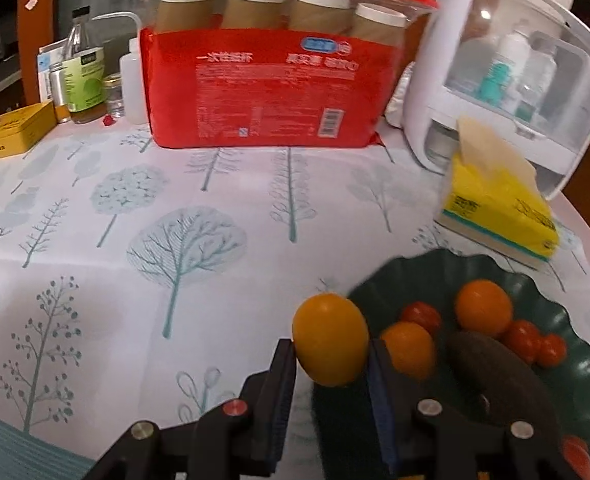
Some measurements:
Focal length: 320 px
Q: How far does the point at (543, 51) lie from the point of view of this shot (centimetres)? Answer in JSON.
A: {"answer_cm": 28.9}
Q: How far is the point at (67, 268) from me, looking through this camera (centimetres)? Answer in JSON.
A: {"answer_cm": 21.0}
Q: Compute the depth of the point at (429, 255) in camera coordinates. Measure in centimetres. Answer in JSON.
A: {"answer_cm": 22.2}
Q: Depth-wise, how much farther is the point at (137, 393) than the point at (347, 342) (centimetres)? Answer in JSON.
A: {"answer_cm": 4.8}
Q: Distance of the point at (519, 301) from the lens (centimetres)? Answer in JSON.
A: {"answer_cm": 21.0}
